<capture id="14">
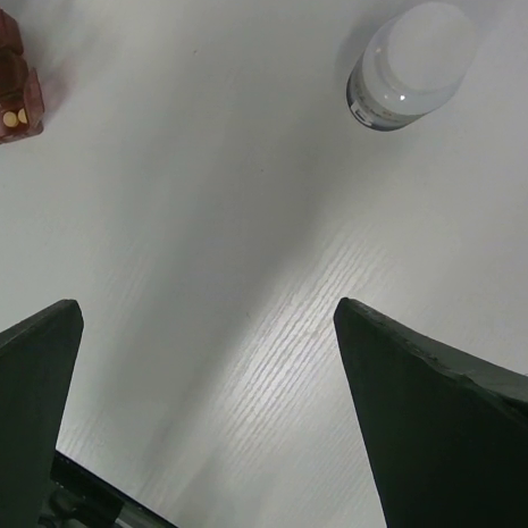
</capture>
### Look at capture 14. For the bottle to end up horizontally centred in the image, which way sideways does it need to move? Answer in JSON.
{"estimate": "left"}

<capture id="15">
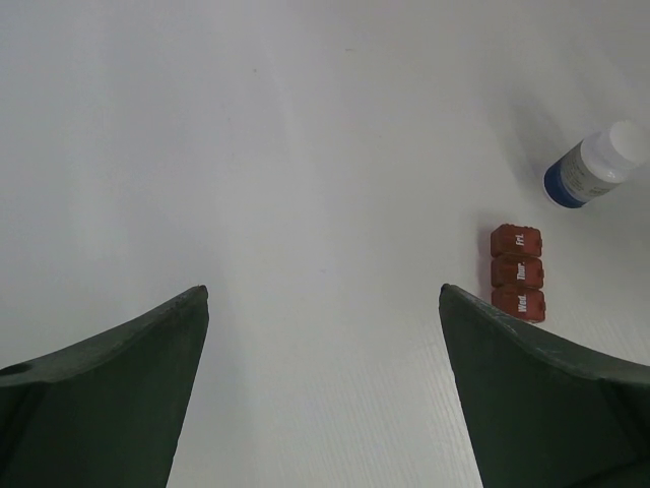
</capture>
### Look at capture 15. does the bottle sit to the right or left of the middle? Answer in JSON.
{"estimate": "right"}

